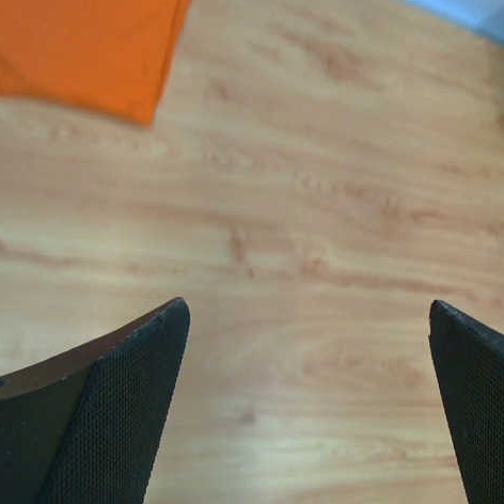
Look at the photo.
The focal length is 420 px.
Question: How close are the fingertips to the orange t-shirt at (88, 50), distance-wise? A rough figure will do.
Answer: 38 centimetres

